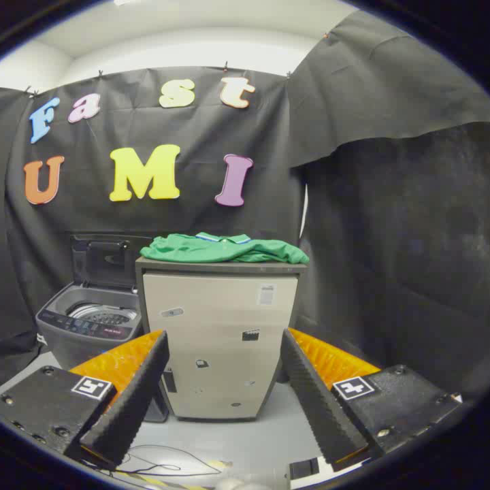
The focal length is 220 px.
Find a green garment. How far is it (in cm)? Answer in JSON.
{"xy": [224, 248], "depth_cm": 52.5}
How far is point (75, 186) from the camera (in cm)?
90.3
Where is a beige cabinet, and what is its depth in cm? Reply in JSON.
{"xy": [220, 339], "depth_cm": 51.5}
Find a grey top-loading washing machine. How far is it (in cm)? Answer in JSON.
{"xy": [90, 327], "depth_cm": 45.7}
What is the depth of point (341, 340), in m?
0.722
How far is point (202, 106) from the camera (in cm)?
90.6
